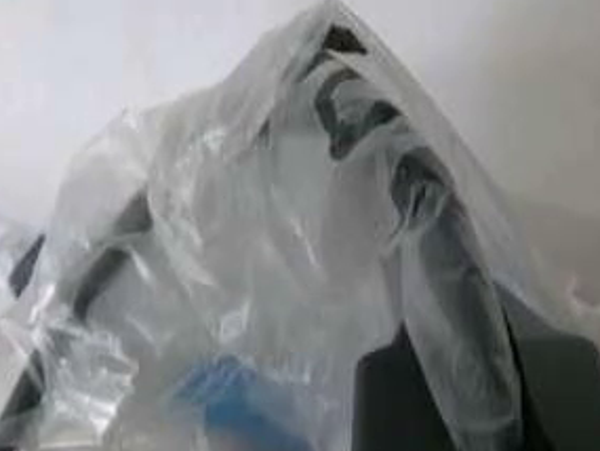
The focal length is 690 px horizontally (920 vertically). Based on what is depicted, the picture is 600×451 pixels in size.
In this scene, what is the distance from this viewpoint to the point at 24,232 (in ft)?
1.613

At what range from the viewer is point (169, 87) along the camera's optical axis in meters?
0.430

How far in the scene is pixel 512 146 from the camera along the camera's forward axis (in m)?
0.371

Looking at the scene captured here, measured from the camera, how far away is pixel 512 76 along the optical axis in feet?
1.192

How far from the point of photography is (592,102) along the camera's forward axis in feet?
1.155

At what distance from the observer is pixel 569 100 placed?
356 millimetres

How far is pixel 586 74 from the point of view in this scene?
13.79 inches

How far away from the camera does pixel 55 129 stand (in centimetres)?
46.4

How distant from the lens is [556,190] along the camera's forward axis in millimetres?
369

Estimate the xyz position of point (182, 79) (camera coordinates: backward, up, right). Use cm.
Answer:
(-42.6, 6.4, -6.8)
